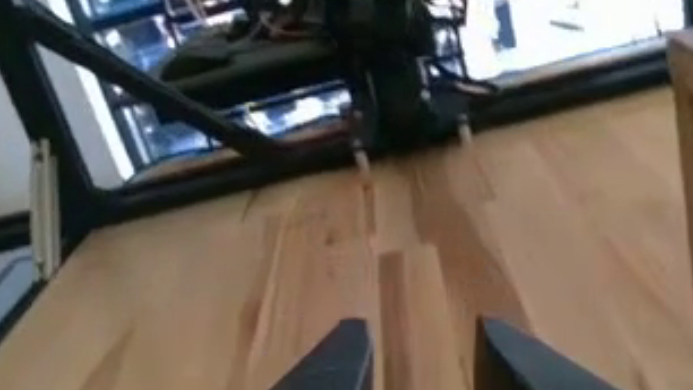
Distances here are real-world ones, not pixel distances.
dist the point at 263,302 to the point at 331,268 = 5.9 centimetres.
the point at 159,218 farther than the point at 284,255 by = 17.4 centimetres.
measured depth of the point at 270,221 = 68.7 centimetres.
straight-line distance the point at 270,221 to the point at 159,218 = 16.0 centimetres.
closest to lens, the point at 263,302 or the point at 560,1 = The point at 263,302.
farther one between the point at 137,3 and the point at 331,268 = The point at 137,3.
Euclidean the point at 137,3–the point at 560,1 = 203.7 centimetres.
